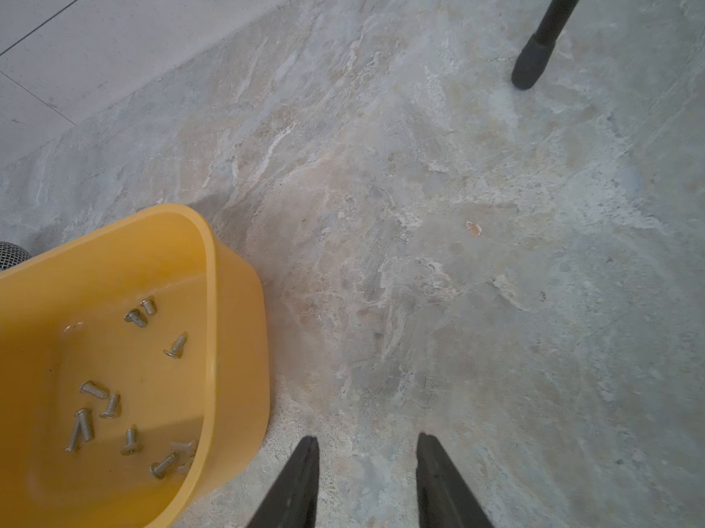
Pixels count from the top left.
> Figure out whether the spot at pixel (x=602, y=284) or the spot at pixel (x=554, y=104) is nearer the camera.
The spot at pixel (x=602, y=284) is nearer.
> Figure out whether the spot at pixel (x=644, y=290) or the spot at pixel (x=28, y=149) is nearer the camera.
The spot at pixel (x=644, y=290) is nearer.
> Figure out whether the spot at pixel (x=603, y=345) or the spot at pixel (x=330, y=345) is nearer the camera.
The spot at pixel (x=603, y=345) is nearer.
